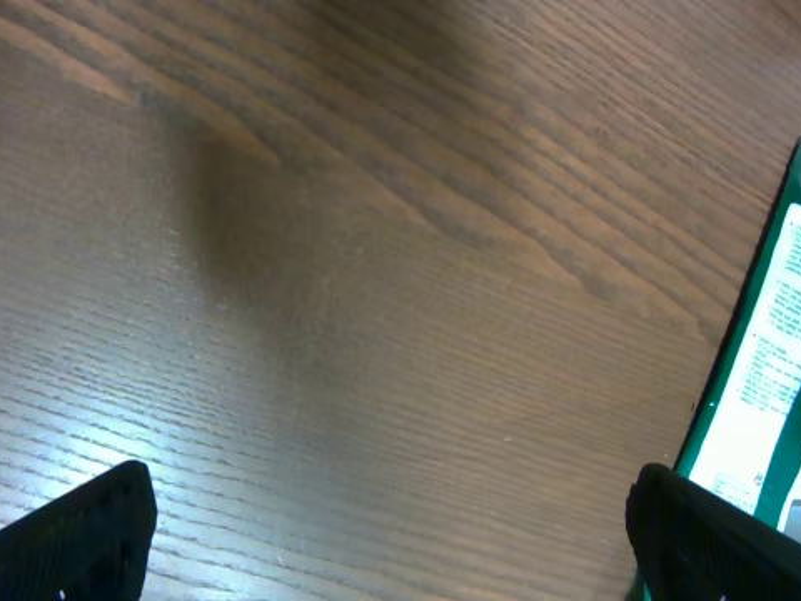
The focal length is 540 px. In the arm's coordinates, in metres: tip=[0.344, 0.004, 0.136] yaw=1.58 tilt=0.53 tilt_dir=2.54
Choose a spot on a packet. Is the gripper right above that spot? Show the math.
Packet: pixel (775, 448)
Going straight down, the gripper lands at: (279, 367)
Error right in the image ≈ 0.283 m
Error up in the image ≈ -0.058 m
Image right, in the arm's axes = (cos(yaw), sin(yaw)) = (cos(1.58), sin(1.58)) = (-0.009, 1.000)
Image up, in the arm's axes = (-sin(yaw), cos(yaw)) = (-1.000, -0.009)
Move = error right × image right + error up × image up = 0.283 × (-0.009, 1.000) + (-0.058) × (-1.000, -0.009) = (0.055, 0.284) m
Target = tip + move = (0.344, 0.004) + (0.055, 0.284) = (0.399, 0.288) m
Length of the move = √(0.055² + 0.284²) = 0.289 m
Lined up (within 0.02 m)? 0.289 ≥ 0.02, so no
